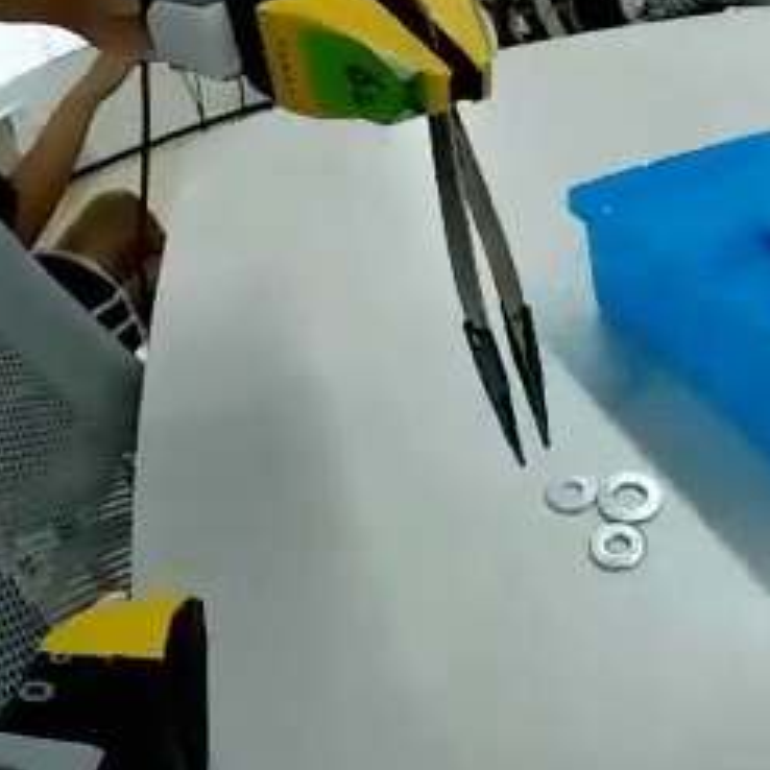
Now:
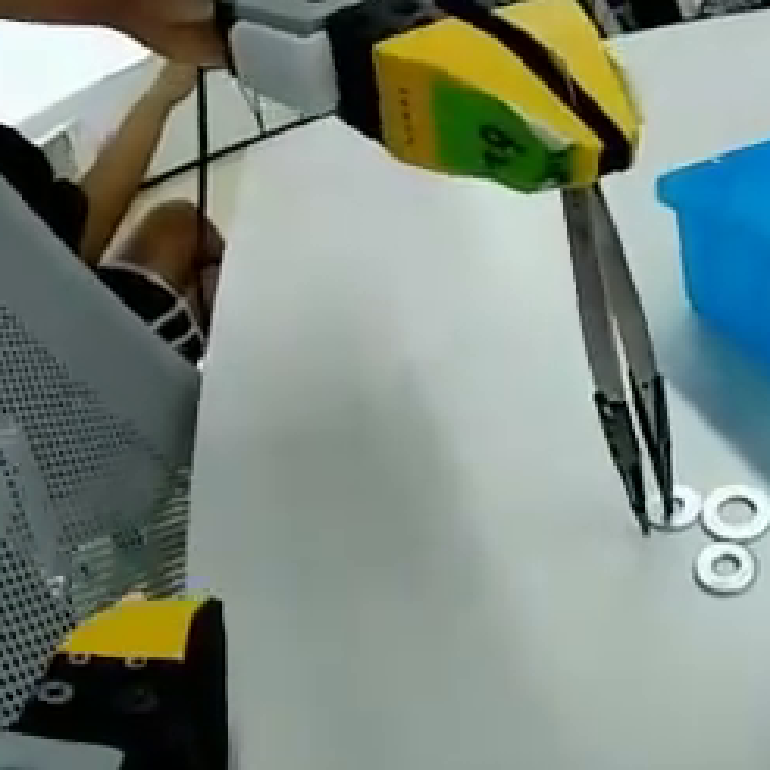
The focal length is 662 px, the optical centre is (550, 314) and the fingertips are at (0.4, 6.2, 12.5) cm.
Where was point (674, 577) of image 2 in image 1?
[571, 555]
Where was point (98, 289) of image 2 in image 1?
[45, 280]
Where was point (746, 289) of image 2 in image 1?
[649, 293]
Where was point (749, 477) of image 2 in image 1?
[642, 465]
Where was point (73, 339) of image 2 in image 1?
[23, 330]
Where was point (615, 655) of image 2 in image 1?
[517, 626]
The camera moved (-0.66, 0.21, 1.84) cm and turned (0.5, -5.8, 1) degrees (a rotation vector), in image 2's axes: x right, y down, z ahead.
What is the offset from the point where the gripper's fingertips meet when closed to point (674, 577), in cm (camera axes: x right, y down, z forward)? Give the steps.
Same point in image 1: (571, 555)
Lens distortion: too large to triangulate
Depth by eye ≈ 15.4 cm
Right of the camera ≈ 3.1 cm
Down from the camera ≈ 6.6 cm
From the fingertips = (right, down, depth) - fingertips = (3.1, 6.6, 15.4) - (0.4, 6.2, 12.5) = (2.7, 0.4, 2.9) cm
Would closing now pinch that exact spot? no
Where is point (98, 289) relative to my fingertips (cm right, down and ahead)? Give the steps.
Same point in image 1: (45, 280)
Lens distortion: too large to triangulate
Depth by eye ≈ 25.5 cm
Right of the camera ≈ -20.9 cm
Down from the camera ≈ -1.2 cm
From the fingertips = (right, down, depth) - fingertips = (-20.9, -1.2, 25.5) - (0.4, 6.2, 12.5) = (-21.3, -7.4, 13.0) cm
Would closing now pinch that exact spot? no
